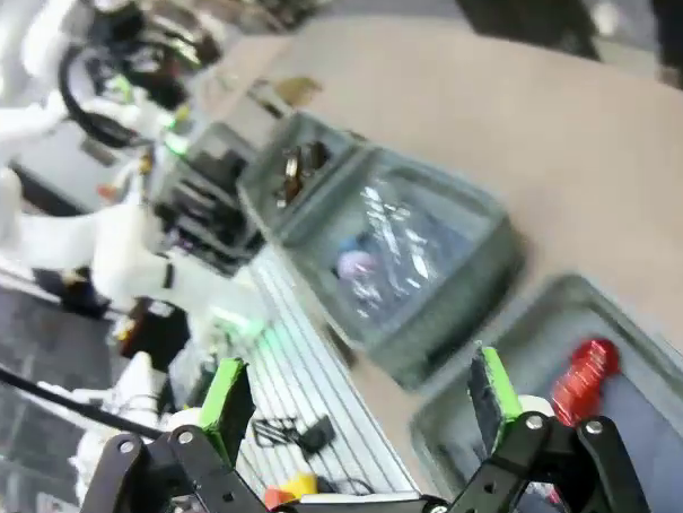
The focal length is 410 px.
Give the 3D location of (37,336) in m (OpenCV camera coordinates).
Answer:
(-3.271, 0.831, 3.509)

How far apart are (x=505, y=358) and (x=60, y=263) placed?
850 millimetres

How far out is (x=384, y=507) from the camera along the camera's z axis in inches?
3.20

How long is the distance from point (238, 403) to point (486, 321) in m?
0.364

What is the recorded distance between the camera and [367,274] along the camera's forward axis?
545mm

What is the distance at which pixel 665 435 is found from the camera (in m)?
0.255

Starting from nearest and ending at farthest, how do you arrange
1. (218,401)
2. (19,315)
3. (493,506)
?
(493,506) < (218,401) < (19,315)

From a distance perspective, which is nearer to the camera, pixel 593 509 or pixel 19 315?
pixel 593 509

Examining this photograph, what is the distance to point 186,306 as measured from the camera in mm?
918

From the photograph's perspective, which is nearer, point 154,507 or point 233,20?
point 154,507

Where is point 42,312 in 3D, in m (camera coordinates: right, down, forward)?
(-3.261, 0.585, 3.613)

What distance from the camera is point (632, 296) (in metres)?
0.341

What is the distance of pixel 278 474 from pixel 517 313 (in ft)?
1.946

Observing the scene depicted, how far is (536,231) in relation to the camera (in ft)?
1.488

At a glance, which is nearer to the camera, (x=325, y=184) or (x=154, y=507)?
(x=154, y=507)

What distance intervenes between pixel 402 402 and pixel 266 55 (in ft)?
6.805

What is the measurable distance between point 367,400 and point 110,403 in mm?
939

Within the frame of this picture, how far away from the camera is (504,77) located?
607 millimetres

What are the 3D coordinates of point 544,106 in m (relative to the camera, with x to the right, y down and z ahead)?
(0.297, -0.222, 0.526)

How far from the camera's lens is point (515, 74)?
593 mm

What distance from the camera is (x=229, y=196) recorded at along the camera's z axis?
239.4 centimetres

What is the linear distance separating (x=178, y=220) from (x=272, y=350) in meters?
1.596

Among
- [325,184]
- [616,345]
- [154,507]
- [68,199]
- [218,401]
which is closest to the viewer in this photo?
[154,507]
